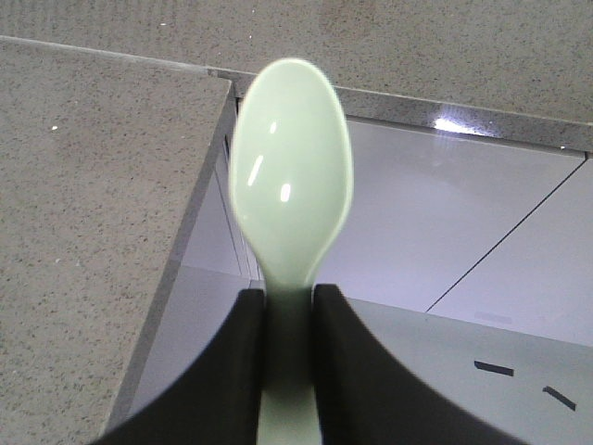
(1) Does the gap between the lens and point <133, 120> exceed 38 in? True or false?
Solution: false
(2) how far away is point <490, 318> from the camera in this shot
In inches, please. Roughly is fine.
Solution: The camera is 42 in from point <490, 318>.
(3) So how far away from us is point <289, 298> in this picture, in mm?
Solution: Roughly 117 mm.
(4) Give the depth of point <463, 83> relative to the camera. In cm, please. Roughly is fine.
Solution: Close to 48 cm.
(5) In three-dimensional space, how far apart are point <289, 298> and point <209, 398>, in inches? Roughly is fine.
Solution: Just about 2 in.
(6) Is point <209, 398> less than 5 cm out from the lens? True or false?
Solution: false
